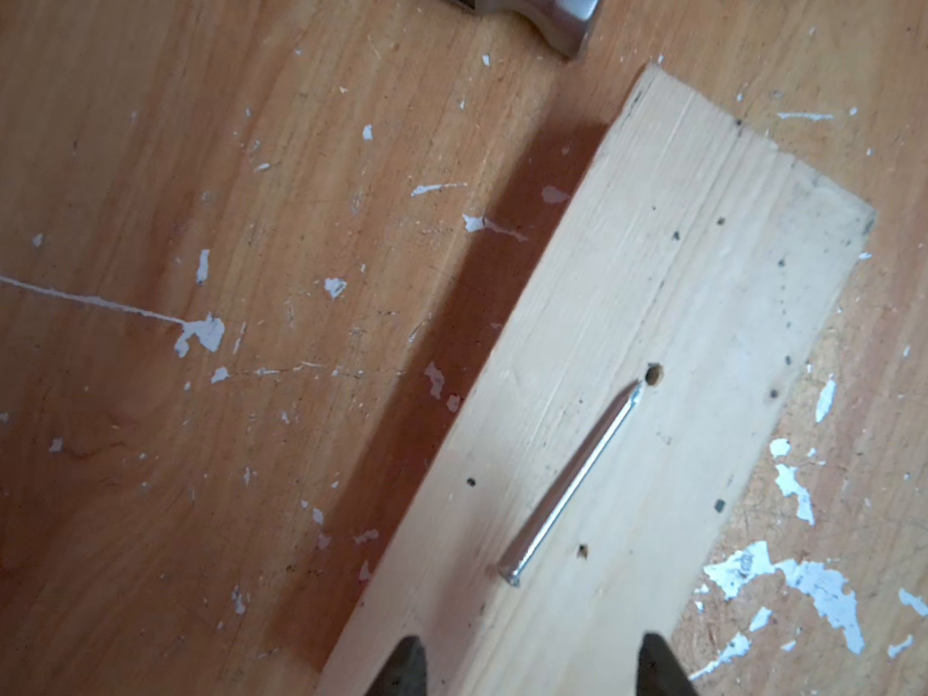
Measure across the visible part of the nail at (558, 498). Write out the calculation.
Physical span: about 6.1 cm
Edge pixels: (504, 580), (638, 379)
Span in the image = sqrt((638 - 504)^2 + (580 - 379)^2) = 242 px
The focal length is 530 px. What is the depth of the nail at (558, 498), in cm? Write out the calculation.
Distance from the camera = focal length * physical span / span in the image = 530 * 6.1 / 242 = 13.4 cm
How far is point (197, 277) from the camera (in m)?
0.175
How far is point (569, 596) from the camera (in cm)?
14.2
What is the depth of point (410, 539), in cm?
13.9
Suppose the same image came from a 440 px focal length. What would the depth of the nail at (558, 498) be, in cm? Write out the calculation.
Distance from the camera = focal length * physical span / span in the image = 440 * 6.1 / 242 = 11.1 cm
